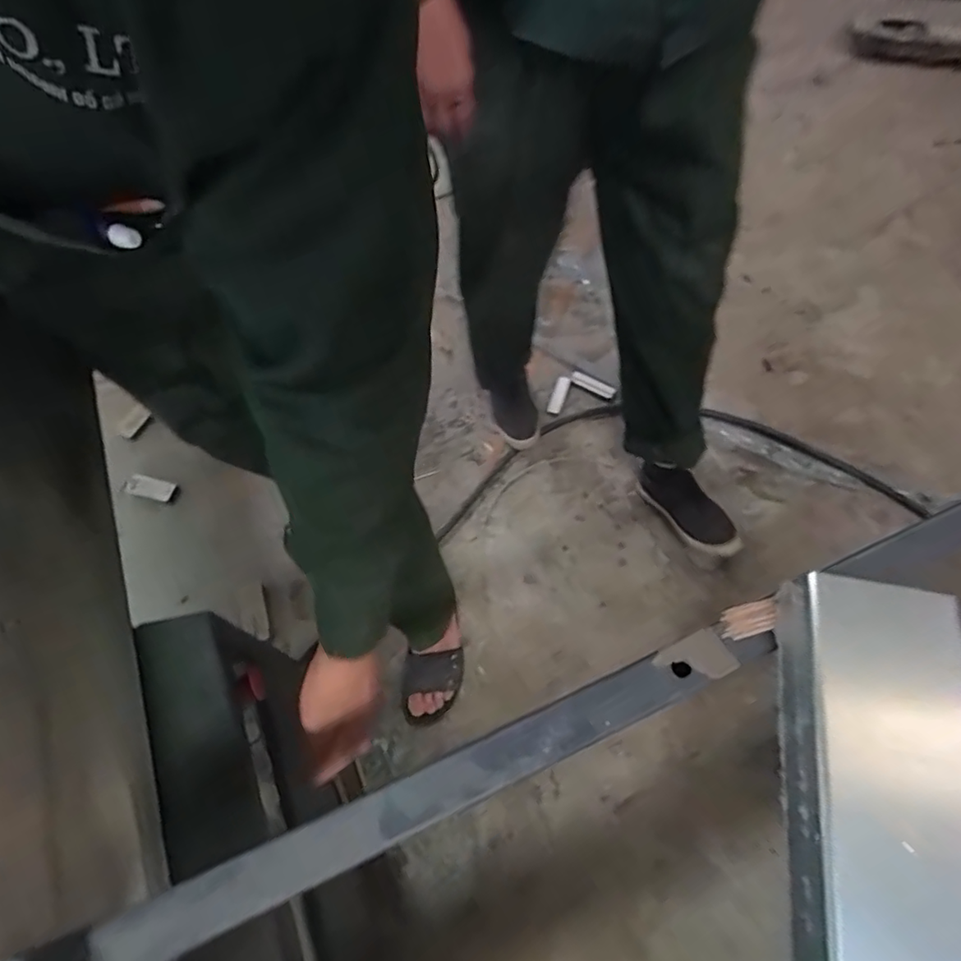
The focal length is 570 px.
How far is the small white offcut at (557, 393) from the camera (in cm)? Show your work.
Endpoints: (566, 375), (551, 415)
Physical span ≈ 10.2 cm
Apparent span = √((566 − 551)² + (415 − 375)²) = 43 px
Depth = focal length × physical span / apparent span = 570 × 10.2 / 43 = 135.2 cm
